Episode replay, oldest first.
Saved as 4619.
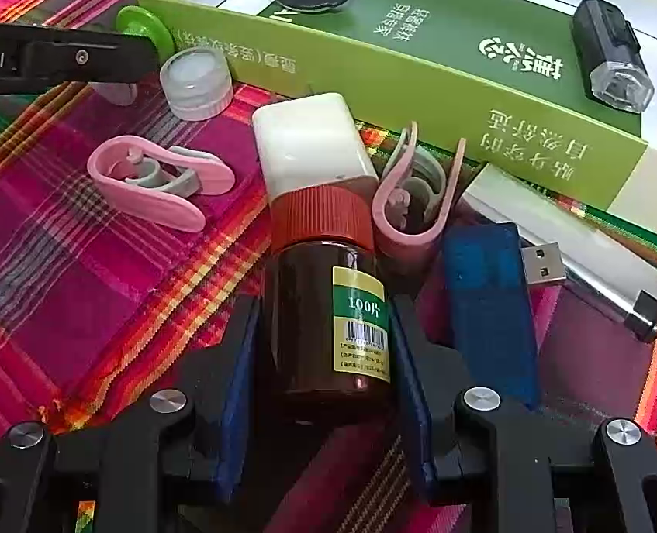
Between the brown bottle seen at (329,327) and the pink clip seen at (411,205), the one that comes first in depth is the brown bottle.
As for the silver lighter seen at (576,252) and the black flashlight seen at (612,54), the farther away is the black flashlight.
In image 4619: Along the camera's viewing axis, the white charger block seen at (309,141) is 0.139 metres out.
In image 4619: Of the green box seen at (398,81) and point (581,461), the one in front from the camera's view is point (581,461).
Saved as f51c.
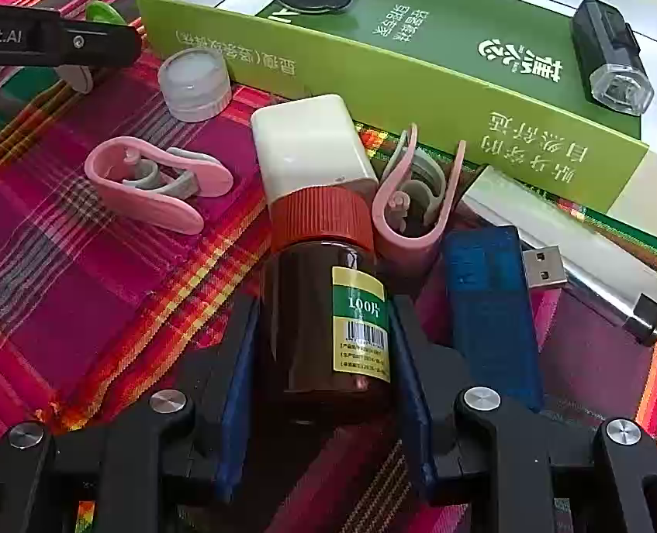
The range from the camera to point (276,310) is 0.103 metres.
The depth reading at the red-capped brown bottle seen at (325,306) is 0.100 metres.
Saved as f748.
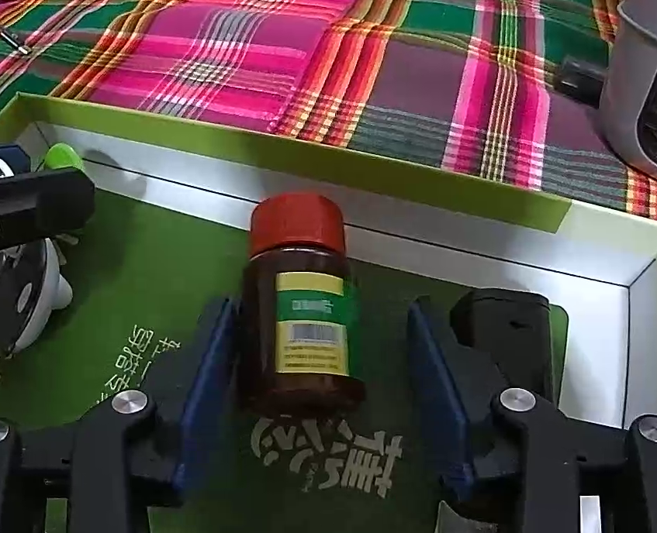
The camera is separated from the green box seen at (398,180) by 0.129 metres.
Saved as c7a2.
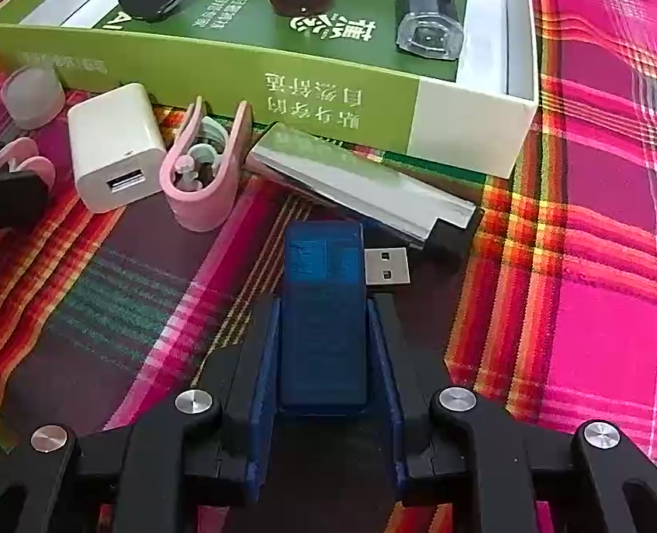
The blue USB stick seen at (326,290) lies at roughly 0.120 metres from the camera.
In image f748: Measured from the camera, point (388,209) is 0.140 metres away.
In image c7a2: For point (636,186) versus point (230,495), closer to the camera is point (230,495).
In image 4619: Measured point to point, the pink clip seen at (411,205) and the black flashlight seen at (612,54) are 0.116 metres apart.
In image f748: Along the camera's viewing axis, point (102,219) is 0.161 metres out.
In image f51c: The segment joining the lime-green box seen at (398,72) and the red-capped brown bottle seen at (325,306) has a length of 0.082 metres.
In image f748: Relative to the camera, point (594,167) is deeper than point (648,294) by 0.040 metres.
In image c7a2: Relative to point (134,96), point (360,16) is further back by 0.054 metres.
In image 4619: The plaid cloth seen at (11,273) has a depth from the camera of 0.142 metres.
